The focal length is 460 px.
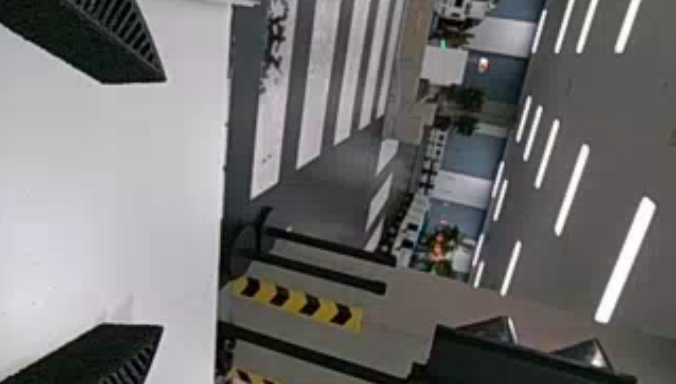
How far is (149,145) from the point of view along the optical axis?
0.527 metres

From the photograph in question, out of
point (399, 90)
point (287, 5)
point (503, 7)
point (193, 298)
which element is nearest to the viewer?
point (193, 298)

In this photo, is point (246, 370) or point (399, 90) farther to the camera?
point (399, 90)

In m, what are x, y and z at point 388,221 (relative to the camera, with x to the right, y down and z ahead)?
(1.150, 0.683, 10.491)

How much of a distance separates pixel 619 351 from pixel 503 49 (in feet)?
42.773

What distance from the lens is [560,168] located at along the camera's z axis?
23.174 ft

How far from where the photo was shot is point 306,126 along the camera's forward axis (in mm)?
3406

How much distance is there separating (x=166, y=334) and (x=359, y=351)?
2.124m

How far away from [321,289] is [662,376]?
1911 mm

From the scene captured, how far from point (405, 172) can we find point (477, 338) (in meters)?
9.897

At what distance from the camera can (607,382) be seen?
1609mm

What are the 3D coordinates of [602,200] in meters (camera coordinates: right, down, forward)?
(2.812, 0.093, 4.913)

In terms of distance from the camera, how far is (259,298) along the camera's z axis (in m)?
2.686

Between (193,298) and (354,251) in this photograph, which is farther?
(354,251)

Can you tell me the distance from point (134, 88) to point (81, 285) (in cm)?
21.5

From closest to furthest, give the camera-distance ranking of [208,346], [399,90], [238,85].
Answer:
1. [208,346]
2. [238,85]
3. [399,90]

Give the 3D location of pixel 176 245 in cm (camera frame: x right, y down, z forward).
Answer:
(-22.2, 7.4, 62.8)

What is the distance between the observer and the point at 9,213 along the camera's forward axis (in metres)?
0.373

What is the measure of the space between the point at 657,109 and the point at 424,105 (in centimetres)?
464.7

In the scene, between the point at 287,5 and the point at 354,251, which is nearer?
the point at 287,5

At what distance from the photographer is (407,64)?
6.914 metres

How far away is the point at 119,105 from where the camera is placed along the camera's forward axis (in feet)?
1.541

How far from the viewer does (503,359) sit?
1.689m
